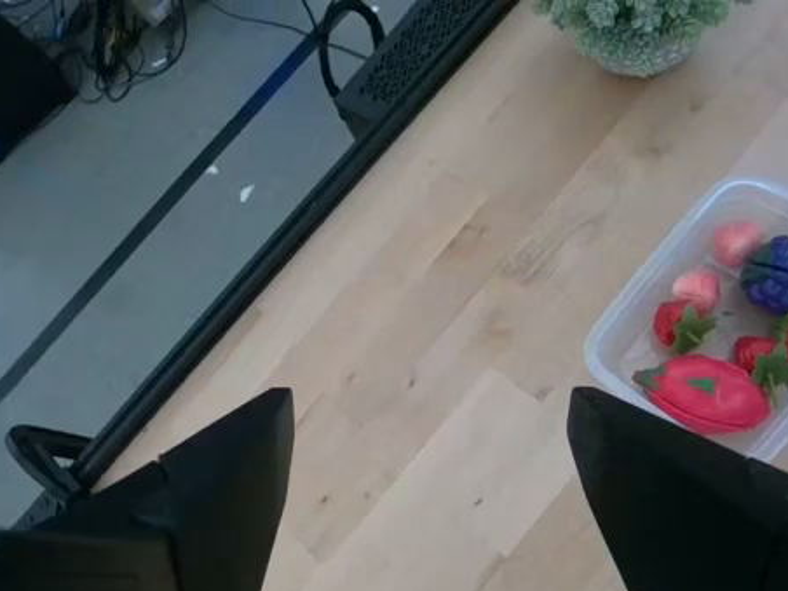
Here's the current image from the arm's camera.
Query: What depth would a depth sensor at the camera report for the strawberry located at (684, 321)?
[A] 23.7 centimetres
[B] 36.3 centimetres
Result: [B]
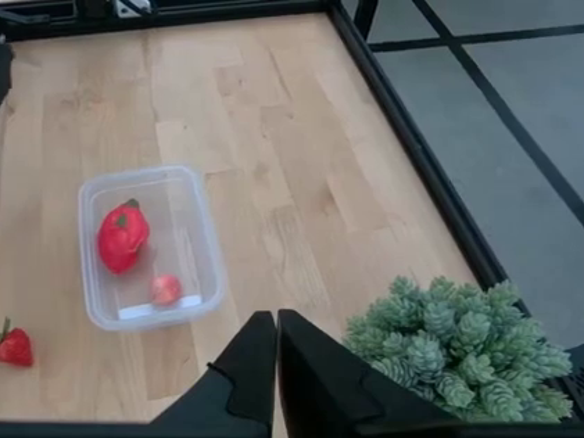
Query: What depth would a depth sensor at the camera report for the small strawberry located at (10, 344)?
[A] 38.8 centimetres
[B] 21.6 centimetres
Result: [A]
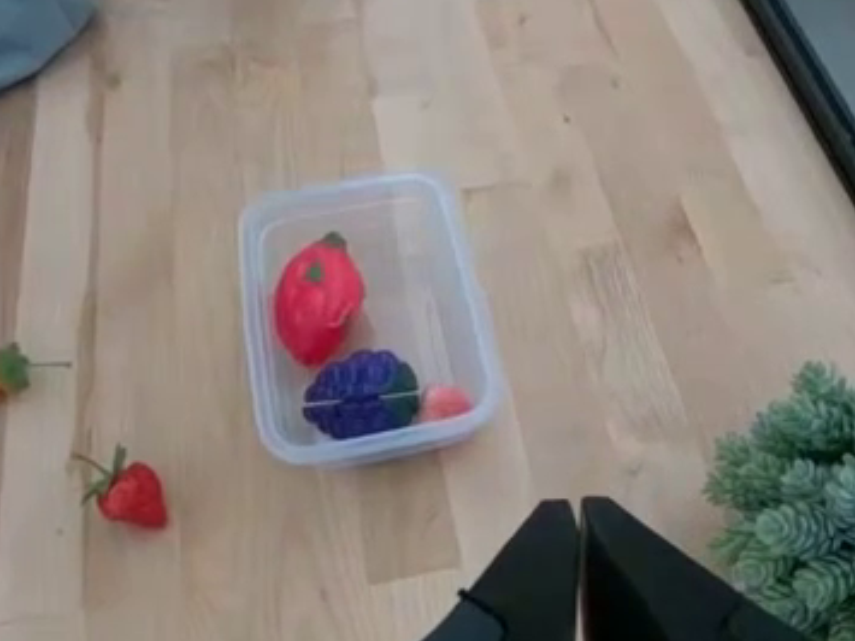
Query: What depth would a depth sensor at the camera report for the red fruit located at (319, 292)?
[A] 42.2 centimetres
[B] 28.8 centimetres
[C] 19.7 centimetres
[D] 13.5 centimetres
Result: [A]
